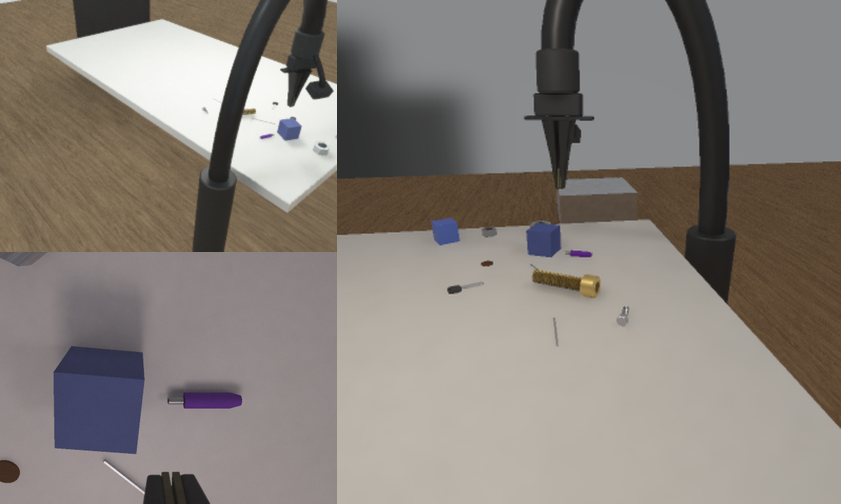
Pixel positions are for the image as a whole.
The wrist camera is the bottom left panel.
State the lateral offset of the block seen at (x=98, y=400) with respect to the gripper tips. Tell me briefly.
Roughly 2.8 centimeters left.

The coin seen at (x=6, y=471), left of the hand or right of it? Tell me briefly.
Should be left.

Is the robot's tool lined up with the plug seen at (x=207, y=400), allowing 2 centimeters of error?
No

